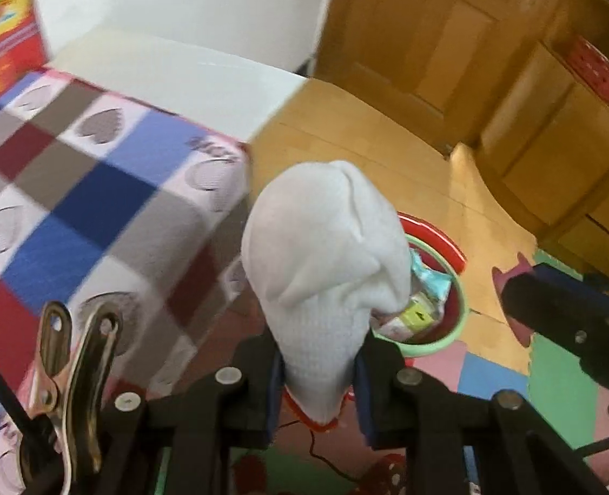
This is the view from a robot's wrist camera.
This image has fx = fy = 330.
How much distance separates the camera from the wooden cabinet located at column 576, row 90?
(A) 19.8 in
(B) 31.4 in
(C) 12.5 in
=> (B)
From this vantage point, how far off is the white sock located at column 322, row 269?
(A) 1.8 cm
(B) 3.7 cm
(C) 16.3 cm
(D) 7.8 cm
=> (D)
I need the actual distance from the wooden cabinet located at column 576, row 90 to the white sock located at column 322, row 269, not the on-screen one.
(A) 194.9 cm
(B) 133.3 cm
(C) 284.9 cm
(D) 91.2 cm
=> (B)
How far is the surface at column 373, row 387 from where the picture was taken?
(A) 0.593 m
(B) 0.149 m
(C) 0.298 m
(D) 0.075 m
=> (D)
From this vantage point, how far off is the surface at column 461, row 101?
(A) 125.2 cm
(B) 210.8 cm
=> (A)
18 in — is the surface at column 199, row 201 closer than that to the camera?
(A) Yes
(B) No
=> (A)
